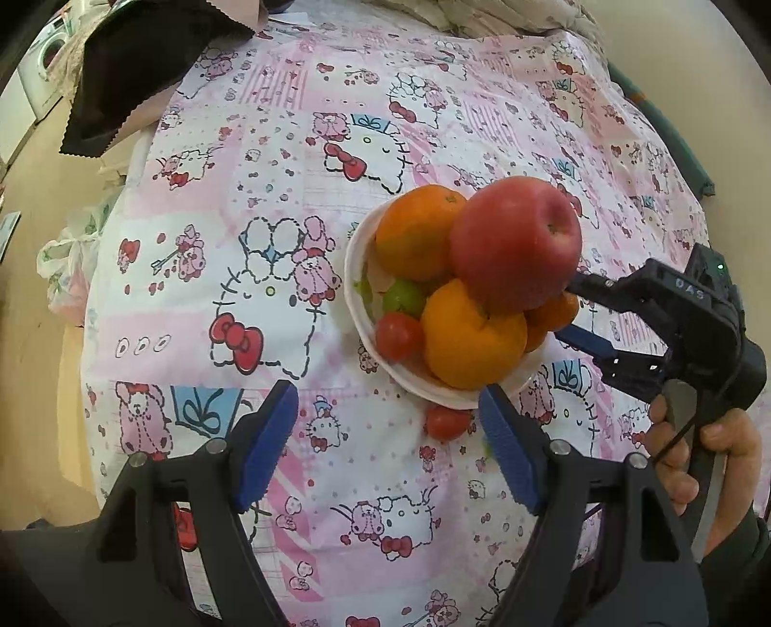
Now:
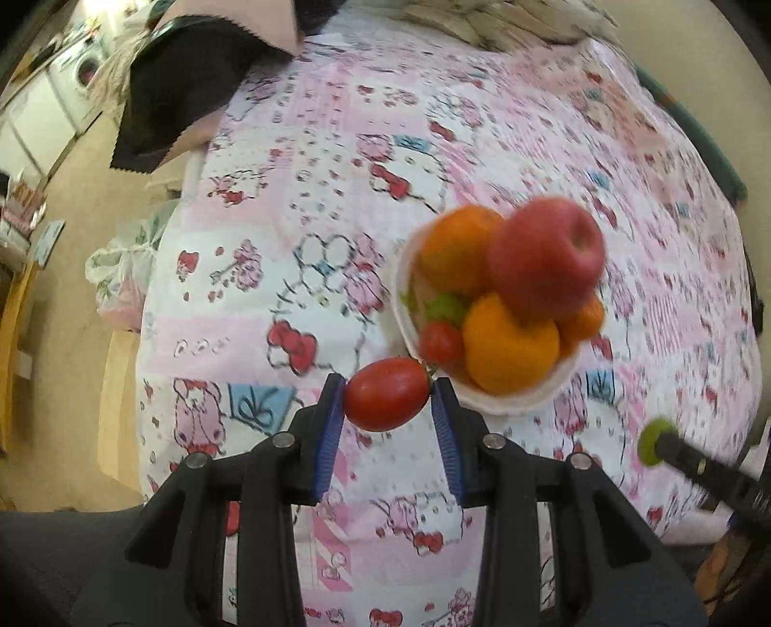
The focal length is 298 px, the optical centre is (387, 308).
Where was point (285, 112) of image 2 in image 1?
[238, 89]
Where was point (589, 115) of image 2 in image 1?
[556, 103]
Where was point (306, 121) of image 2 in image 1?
[260, 98]
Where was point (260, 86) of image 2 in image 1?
[216, 63]
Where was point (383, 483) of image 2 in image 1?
[343, 487]
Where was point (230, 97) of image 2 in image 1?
[184, 74]
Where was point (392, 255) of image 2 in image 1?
[346, 239]
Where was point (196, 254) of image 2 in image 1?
[138, 242]
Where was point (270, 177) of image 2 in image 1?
[217, 157]
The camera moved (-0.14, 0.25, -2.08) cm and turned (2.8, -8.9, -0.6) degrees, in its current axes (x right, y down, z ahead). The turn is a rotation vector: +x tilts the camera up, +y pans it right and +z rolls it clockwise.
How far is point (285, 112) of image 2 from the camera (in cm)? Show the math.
In image 1: (238, 89)
Lens distortion: too large to triangulate
Estimated depth ≈ 32.8 cm
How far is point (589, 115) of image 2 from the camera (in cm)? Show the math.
In image 1: (556, 103)
Lens distortion: too large to triangulate
Estimated depth ≈ 48.3 cm
